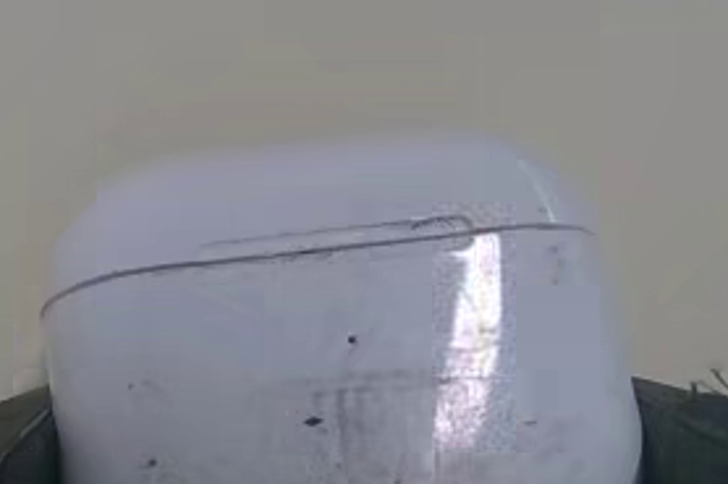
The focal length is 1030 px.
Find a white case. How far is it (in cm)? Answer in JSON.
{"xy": [344, 380], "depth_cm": 8.2}
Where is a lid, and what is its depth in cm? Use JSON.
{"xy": [302, 197], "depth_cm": 8.9}
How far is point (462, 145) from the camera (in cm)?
9.4
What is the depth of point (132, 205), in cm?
9.2
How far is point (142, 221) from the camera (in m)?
0.090
